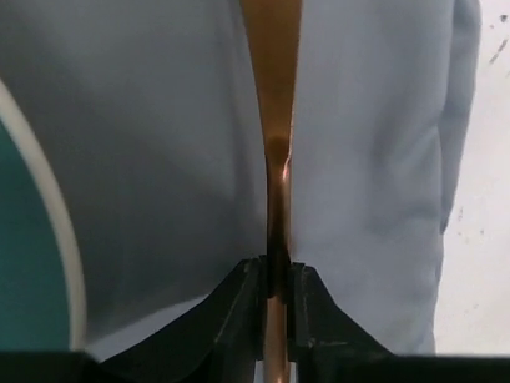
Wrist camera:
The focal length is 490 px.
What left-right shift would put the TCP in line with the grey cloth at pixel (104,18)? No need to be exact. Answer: For the grey cloth at pixel (104,18): 3 cm left.
